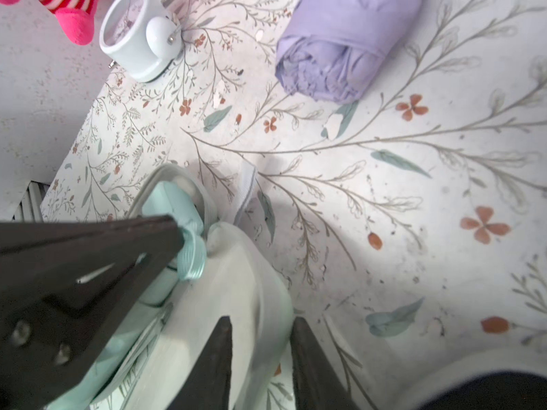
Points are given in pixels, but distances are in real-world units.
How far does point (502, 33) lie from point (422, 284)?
11.8cm

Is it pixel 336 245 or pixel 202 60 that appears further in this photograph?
pixel 202 60

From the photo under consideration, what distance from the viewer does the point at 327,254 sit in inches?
5.08

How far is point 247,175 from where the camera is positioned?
16.8cm

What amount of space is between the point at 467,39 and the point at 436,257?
0.105m

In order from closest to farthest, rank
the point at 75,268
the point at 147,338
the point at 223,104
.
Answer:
the point at 75,268 → the point at 147,338 → the point at 223,104

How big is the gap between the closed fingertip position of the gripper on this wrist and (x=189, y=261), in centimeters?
4.8

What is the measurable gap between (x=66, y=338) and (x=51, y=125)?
1.598ft

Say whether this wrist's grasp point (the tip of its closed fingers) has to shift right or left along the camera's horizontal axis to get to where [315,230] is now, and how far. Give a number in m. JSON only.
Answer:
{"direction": "right", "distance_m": 0.029}

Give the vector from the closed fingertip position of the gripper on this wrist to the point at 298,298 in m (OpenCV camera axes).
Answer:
(0.018, 0.000, 0.035)

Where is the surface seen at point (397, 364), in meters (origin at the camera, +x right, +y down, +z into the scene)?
(0.054, 0.065, 0.104)

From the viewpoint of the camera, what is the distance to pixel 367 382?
108mm

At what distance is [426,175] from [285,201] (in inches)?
2.95

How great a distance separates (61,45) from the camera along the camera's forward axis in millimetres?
362

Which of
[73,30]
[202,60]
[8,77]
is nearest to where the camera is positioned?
[202,60]

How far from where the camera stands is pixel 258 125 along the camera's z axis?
0.174m

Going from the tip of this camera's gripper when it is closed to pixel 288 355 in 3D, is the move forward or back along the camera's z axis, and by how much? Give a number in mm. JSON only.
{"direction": "forward", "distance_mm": 29}

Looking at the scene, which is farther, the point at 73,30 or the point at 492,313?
the point at 73,30

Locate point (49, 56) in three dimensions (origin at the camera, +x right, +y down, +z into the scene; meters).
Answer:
(-0.377, -0.233, 0.359)

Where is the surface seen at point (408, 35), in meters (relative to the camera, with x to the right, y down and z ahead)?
(0.078, -0.092, 0.136)

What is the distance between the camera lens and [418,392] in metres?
0.097

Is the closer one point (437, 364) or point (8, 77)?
point (437, 364)

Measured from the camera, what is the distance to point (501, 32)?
0.377 feet

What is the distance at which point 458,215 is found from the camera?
0.107m

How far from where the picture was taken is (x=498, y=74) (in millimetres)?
112

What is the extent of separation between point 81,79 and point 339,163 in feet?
1.683

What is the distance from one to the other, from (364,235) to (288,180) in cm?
5.6
